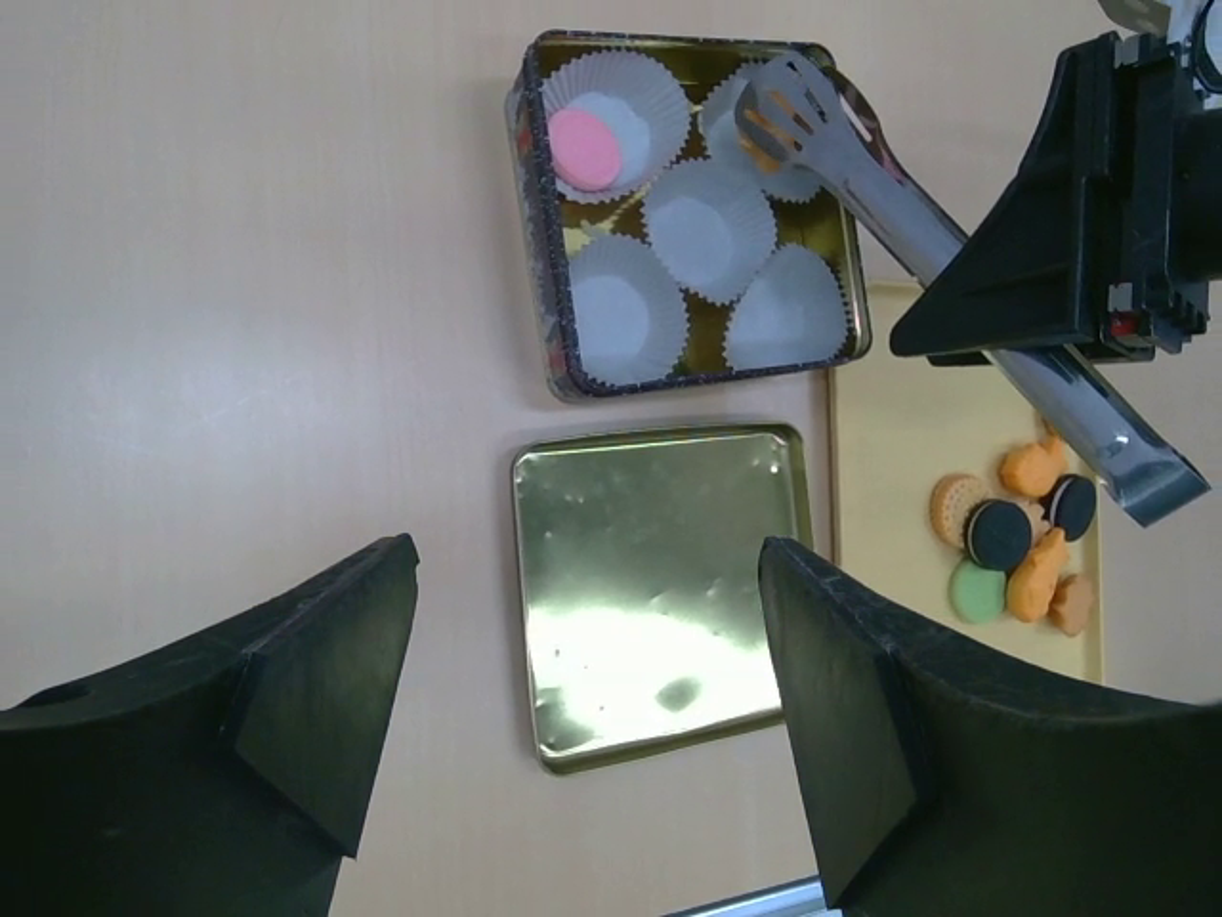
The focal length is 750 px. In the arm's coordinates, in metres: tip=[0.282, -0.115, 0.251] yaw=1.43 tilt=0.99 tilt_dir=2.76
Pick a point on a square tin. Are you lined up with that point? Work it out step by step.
Square tin: pixel (548, 258)
Going straight down, the gripper lands at: (440, 528)
Offset right in the image ≈ 0.044 m
Offset up in the image ≈ 0.127 m
Image right, in the arm's axes = (cos(yaw), sin(yaw)) = (cos(1.43), sin(1.43)) = (0.140, 0.990)
Image up, in the arm's axes = (-sin(yaw), cos(yaw)) = (-0.990, 0.140)
Move = offset right × image right + offset up × image up = 0.044 × (0.140, 0.990) + 0.127 × (-0.990, 0.140) = (-0.120, 0.061) m
Target = tip + move = (0.282, -0.115) + (-0.120, 0.061) = (0.162, -0.054) m
Distance to move = √((-0.120)² + 0.061²) = 0.135 m
Lined up (within 0.02 m)? 0.135 ≥ 0.02, so no
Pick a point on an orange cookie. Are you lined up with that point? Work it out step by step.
Orange cookie: pixel (772, 128)
Going straight down, the gripper lands at: (440, 528)
Offset right in the image ≈ 0.145 m
Offset up in the image ≈ 0.191 m
Image right, in the arm's axes = (cos(yaw), sin(yaw)) = (cos(1.43), sin(1.43)) = (0.140, 0.990)
Image up, in the arm's axes = (-sin(yaw), cos(yaw)) = (-0.990, 0.140)
Move = offset right × image right + offset up × image up = 0.145 × (0.140, 0.990) + 0.191 × (-0.990, 0.140) = (-0.169, 0.170) m
Target = tip + move = (0.282, -0.115) + (-0.169, 0.170) = (0.113, 0.055) m
Distance to move = √((-0.169)² + 0.170²) = 0.240 m
Lined up (within 0.02 m)? 0.240 ≥ 0.02, so no
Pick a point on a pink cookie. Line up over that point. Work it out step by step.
Pink cookie: pixel (585, 140)
Going straight down, the gripper lands at: (440, 528)
Offset right in the image ≈ 0.066 m
Offset up in the image ≈ 0.196 m
Image right, in the arm's axes = (cos(yaw), sin(yaw)) = (cos(1.43), sin(1.43)) = (0.140, 0.990)
Image up, in the arm's axes = (-sin(yaw), cos(yaw)) = (-0.990, 0.140)
Move = offset right × image right + offset up × image up = 0.066 × (0.140, 0.990) + 0.196 × (-0.990, 0.140) = (-0.185, 0.093) m
Target = tip + move = (0.282, -0.115) + (-0.185, 0.093) = (0.097, -0.022) m
Distance to move = √((-0.185)² + 0.093²) = 0.207 m
Lined up before moving (within 0.02 m)? 0.207 ≥ 0.02, so no
